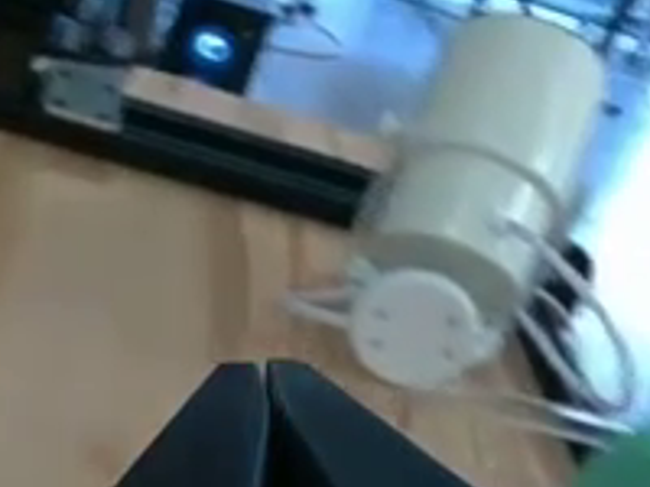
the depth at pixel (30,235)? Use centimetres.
Looks like 58.2 cm.
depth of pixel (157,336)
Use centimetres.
It's about 54.9 cm away.
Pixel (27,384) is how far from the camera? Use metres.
It's roughly 0.475 m from the lens.
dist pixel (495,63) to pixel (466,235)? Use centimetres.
Straight line: 10.8 cm.
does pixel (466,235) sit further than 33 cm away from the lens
yes
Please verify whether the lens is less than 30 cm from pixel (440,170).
no
